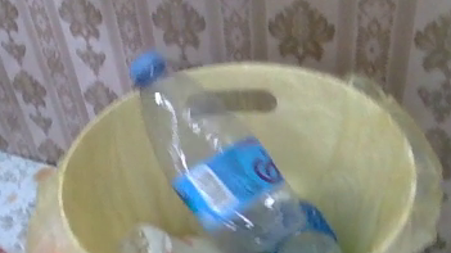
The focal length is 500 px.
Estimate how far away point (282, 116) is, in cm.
48.9
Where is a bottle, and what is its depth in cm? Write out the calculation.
Location: (219, 167)
Opposite edges: (137, 60), (278, 246)
Size in pixels = √((278 − 137)² + (246 − 60)²) = 233 px
Actual size ≈ 19.8 cm
Depth = focal length × actual size / size in pixels = 500 × 19.8 / 233 = 42.5 cm
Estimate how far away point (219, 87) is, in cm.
49.2
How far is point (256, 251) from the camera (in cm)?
40.6
